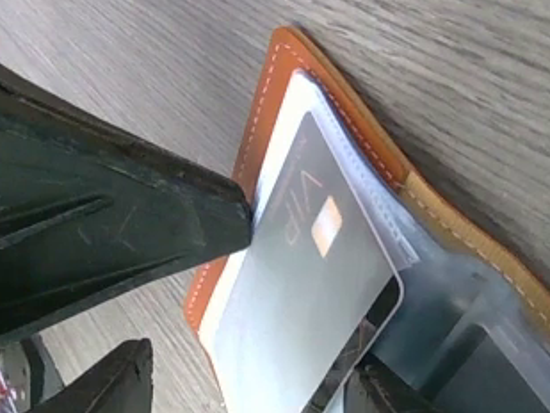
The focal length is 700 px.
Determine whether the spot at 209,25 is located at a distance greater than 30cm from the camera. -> no
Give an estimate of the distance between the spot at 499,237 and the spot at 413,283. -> 1.7cm
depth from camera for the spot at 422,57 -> 13.6cm
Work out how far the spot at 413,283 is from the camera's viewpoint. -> 12.8cm
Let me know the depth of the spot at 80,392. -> 10.9cm
